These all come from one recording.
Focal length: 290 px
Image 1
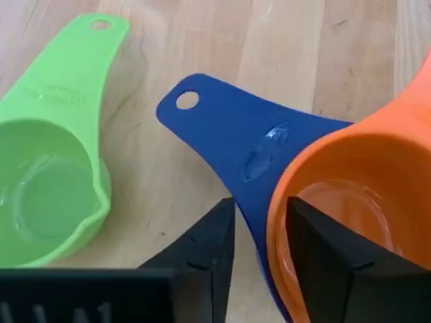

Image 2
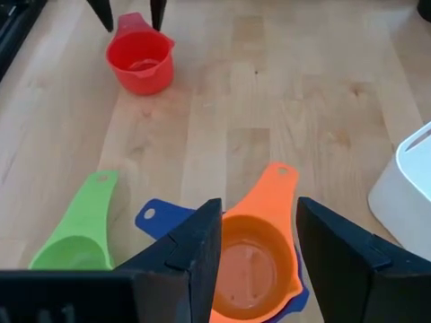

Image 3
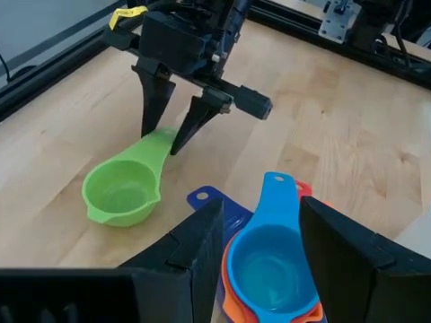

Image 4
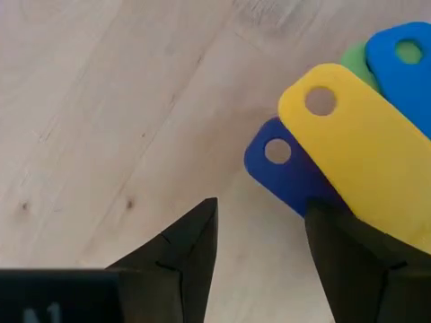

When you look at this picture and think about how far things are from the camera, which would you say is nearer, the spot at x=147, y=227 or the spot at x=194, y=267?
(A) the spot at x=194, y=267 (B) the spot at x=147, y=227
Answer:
A
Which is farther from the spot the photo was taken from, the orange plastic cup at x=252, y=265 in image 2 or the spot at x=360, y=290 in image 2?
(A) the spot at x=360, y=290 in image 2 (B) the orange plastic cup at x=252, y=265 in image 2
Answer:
B
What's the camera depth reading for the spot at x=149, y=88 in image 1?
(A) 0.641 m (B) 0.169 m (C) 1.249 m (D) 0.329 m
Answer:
B
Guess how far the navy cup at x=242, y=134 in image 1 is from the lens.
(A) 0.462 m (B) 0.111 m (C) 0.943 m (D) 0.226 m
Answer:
B
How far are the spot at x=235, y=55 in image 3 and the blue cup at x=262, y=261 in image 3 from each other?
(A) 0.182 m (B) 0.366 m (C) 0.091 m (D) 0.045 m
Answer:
B
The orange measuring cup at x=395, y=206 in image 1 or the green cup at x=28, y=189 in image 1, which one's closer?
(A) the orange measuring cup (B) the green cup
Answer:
A
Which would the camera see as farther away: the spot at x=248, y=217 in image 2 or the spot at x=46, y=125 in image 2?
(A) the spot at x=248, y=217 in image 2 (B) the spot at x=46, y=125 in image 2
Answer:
B
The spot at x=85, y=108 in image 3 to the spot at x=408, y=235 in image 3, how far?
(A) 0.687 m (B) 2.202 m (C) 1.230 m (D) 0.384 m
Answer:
D
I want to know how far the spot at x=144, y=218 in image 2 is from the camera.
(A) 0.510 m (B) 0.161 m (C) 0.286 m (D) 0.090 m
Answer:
C
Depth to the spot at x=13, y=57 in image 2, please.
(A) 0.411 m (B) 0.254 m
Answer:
A
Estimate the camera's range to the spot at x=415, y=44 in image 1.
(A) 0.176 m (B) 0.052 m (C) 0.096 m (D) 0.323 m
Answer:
A
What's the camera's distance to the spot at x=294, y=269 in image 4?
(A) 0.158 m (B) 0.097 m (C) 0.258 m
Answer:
A
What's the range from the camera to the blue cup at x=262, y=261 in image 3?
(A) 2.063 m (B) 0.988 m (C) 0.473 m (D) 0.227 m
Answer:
D
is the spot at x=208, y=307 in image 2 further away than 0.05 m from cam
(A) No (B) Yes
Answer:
B
